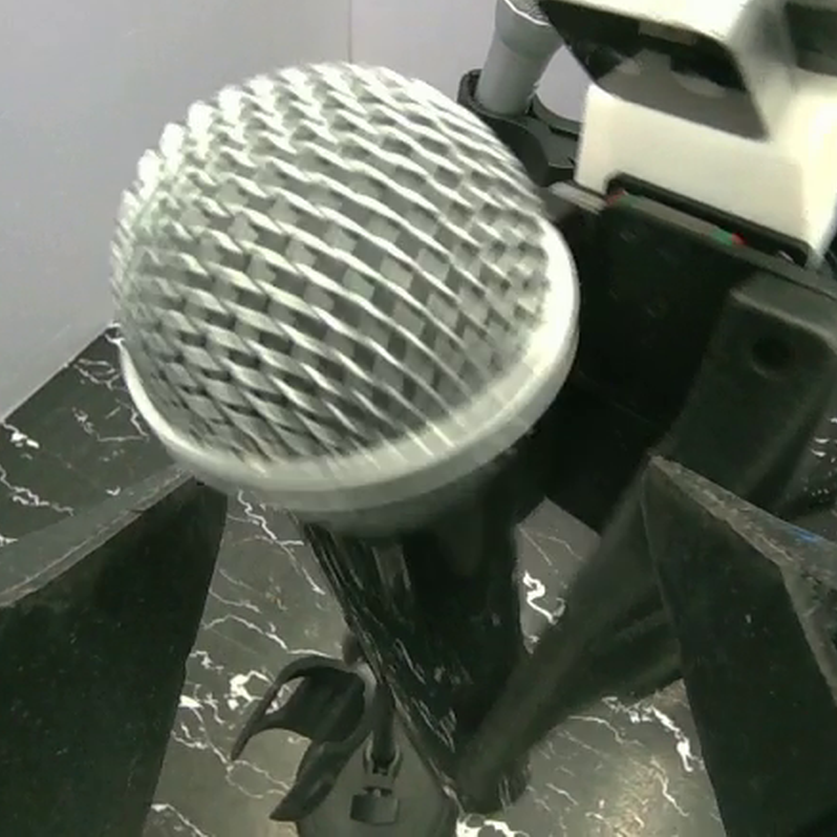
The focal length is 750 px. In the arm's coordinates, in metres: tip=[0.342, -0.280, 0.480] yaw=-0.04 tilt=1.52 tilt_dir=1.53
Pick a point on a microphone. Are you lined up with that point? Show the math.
Microphone: at (526, 42)
Spot straight below the gripper: (433, 475)
Offset right in the picture ≈ 0.053 m
Offset up in the picture ≈ 0.307 m
Picture right, in the arm's axes = (cos(yaw), sin(yaw)) = (cos(-0.04), sin(-0.04)) = (0.999, -0.040)
Picture up, in the arm's axes = (-sin(yaw), cos(yaw)) = (0.040, 0.999)
Move = offset right × picture right + offset up × picture up = 0.053 × (0.999, -0.040) + 0.307 × (0.040, 0.999) = (0.065, 0.305) m
New position = tip + move = (0.342, -0.280) + (0.065, 0.305) = (0.407, 0.025) m
Length of the move = √(0.065² + 0.305²) = 0.312 m
Lined up (within 0.02 m)? 0.312 ≥ 0.02, so no
